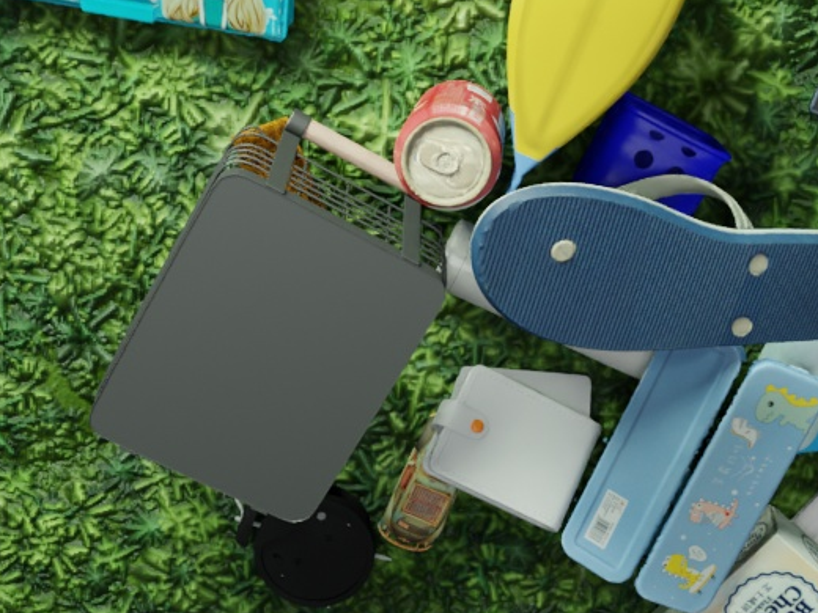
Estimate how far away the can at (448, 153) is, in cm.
95.1
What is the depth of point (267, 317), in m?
0.917
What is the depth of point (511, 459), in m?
1.050
